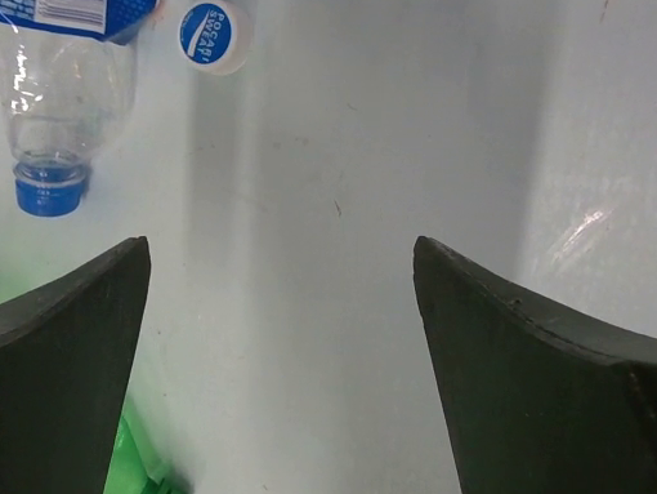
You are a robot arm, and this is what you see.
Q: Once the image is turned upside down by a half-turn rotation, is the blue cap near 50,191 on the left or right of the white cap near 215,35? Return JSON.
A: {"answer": "right"}
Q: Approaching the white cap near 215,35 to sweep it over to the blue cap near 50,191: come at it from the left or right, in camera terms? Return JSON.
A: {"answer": "right"}
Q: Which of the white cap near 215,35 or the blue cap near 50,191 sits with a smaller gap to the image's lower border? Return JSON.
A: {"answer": "the blue cap"}
